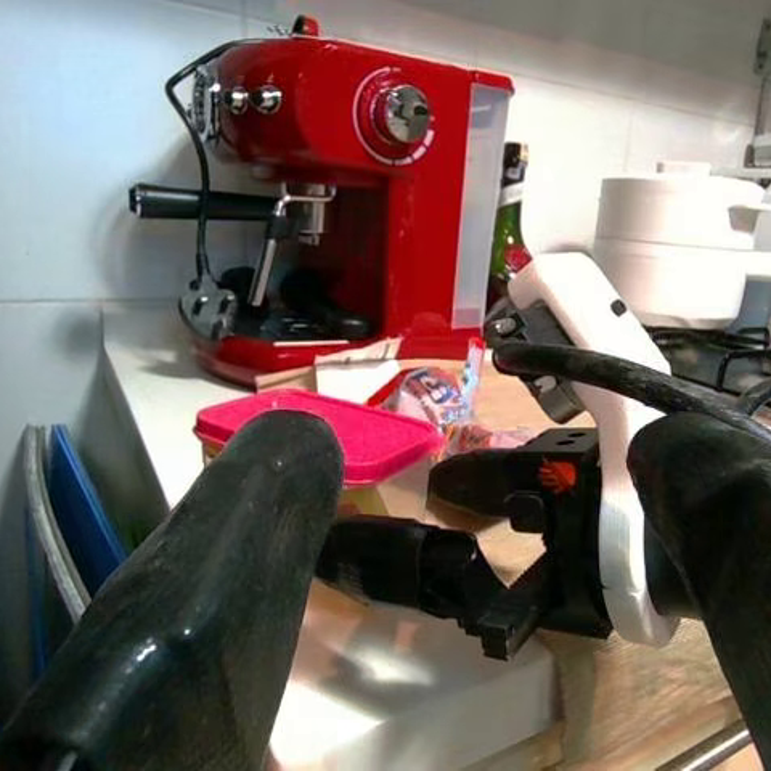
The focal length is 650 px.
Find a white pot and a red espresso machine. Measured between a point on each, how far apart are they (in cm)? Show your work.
White pot: at (688, 209), depth ≈ 72.6 cm
Red espresso machine: at (373, 145), depth ≈ 51.7 cm
Difference in the image plane ≈ 32.8 cm
Depth difference = 72.6 - 51.7 = 20.9 cm
Straight-line distance = √(difference in the image plane² + depth difference²) = √(32.8² + 20.9²) = 38.9 cm
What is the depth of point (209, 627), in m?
0.058
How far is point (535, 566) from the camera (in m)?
0.201
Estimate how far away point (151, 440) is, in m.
0.418
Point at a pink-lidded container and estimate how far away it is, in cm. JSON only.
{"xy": [381, 442], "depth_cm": 25.4}
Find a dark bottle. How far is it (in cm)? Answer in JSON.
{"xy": [509, 256], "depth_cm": 76.4}
